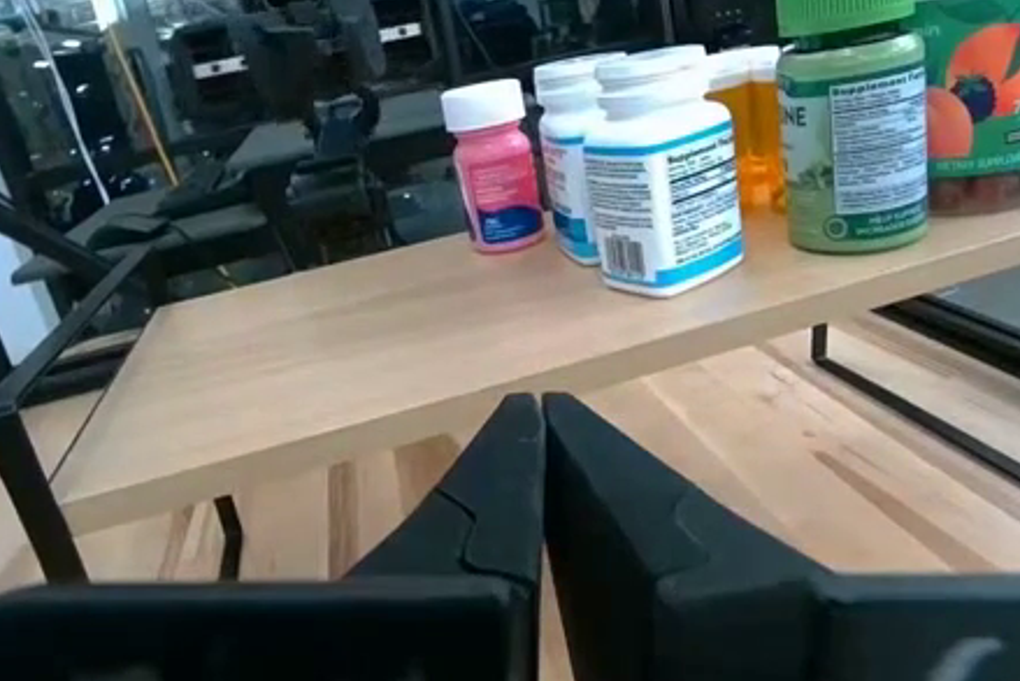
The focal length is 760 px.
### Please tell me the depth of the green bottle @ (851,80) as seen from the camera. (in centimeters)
25.7cm.

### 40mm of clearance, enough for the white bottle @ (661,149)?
No.

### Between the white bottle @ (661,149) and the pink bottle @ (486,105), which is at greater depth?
The pink bottle.

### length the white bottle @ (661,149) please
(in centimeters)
8.3cm.

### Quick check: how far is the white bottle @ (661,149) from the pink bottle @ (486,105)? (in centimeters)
11.8cm.

